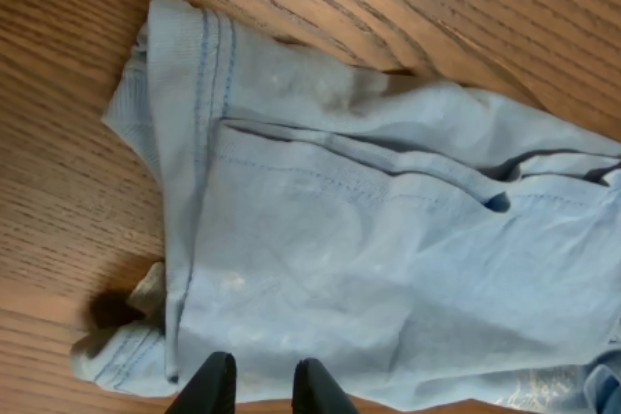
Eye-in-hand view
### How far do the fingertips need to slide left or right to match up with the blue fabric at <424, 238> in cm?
right: 6.6 cm

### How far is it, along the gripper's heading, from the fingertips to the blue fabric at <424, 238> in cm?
9.3 cm

